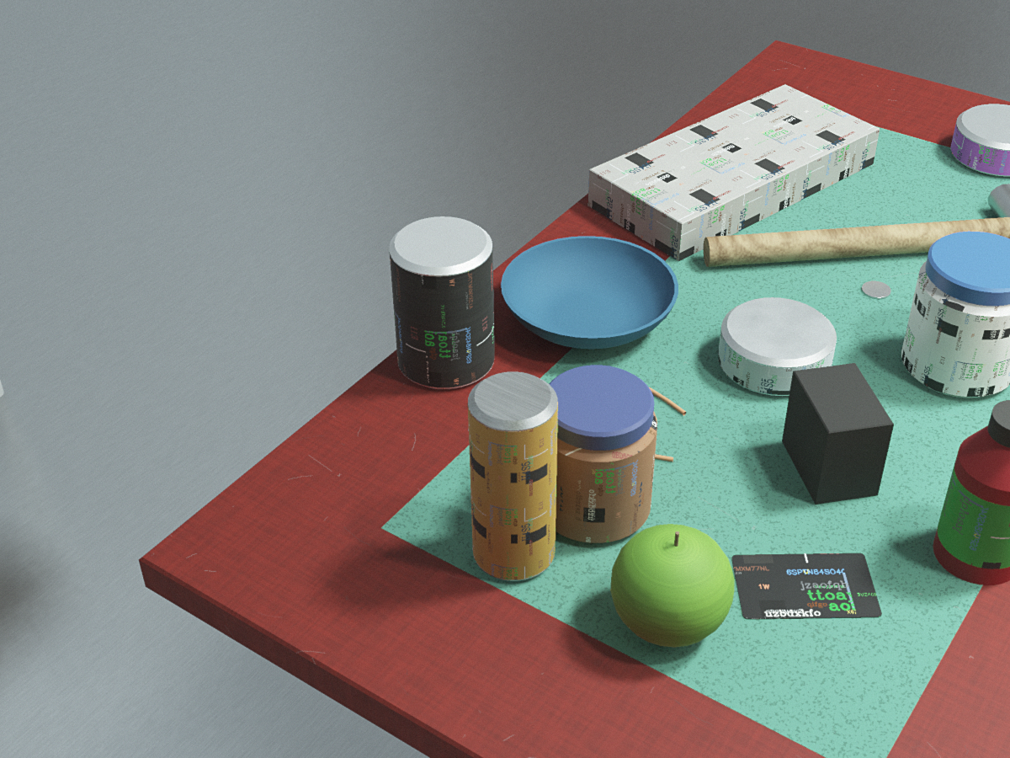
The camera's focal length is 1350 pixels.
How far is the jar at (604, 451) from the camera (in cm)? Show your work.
True size ≈ 11.3 cm
Opposite edges: (601, 366), (609, 541)
Size in pixels = sqrt((609 - 601)^2 + (541 - 366)^2) = 175 px
Distance from the camera = focal length * true size / size in pixels = 1350 * 11.3 / 175 = 87.2 cm
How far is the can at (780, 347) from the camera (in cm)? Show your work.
True size ≈ 8.3 cm
Opposite edges: (720, 337), (833, 356)
Size in pixels = sqrt((833 - 720)^2 + (356 - 337)^2) = 115 px
Distance from the camera = focal length * true size / size in pixels = 1350 * 8.3 / 115 = 97.4 cm
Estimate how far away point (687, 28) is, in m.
3.133
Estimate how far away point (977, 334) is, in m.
0.950
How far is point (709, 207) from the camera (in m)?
1.130
